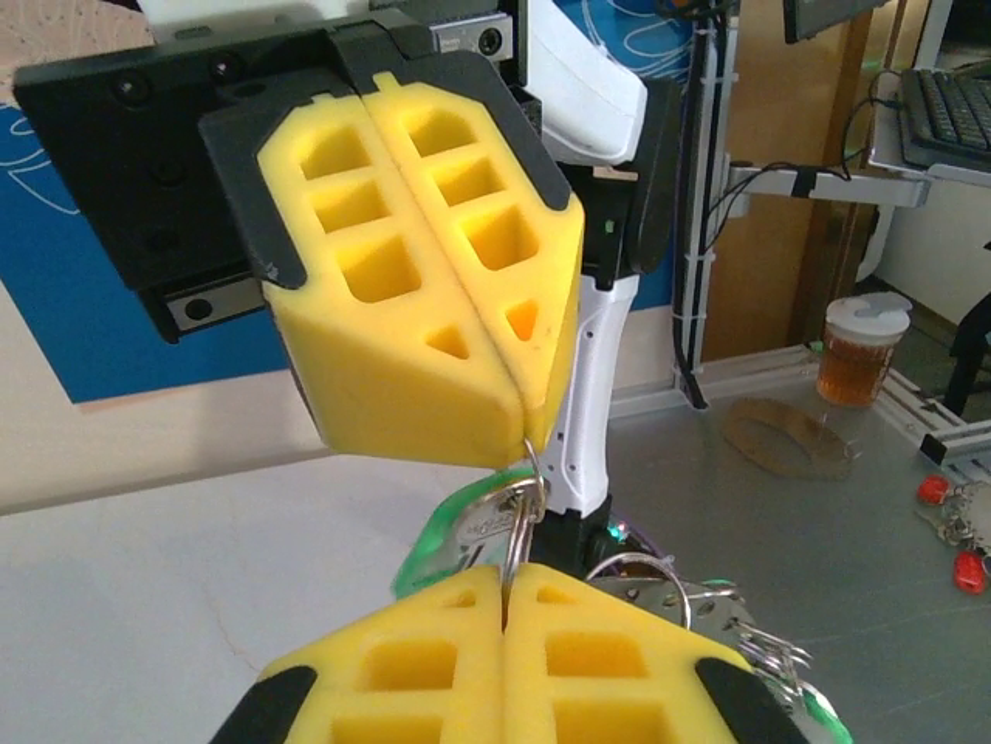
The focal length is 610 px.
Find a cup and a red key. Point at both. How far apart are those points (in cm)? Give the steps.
Cup: pixel (869, 324), depth ≈ 73.3 cm
Red key: pixel (968, 569), depth ≈ 58.1 cm
Gap across the image ≈ 24.7 cm
Depth gap = 73.3 − 58.1 = 15.2 cm
Total distance = √(gap across the image² + depth gap²) = √(24.7² + 15.2²) = 29.0 cm
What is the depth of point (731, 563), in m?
0.621
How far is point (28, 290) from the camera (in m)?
0.664
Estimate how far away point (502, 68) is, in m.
0.142
